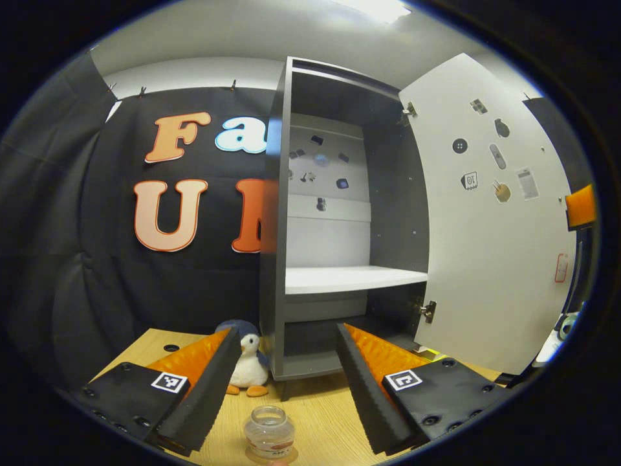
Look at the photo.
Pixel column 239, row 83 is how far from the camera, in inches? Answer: 30.2 in
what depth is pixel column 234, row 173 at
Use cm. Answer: 69.7 cm
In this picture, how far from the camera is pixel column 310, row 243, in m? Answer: 0.609 m
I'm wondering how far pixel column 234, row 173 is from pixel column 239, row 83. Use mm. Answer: 660 mm
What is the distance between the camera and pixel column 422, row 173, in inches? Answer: 17.6 in
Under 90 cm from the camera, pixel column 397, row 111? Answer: yes
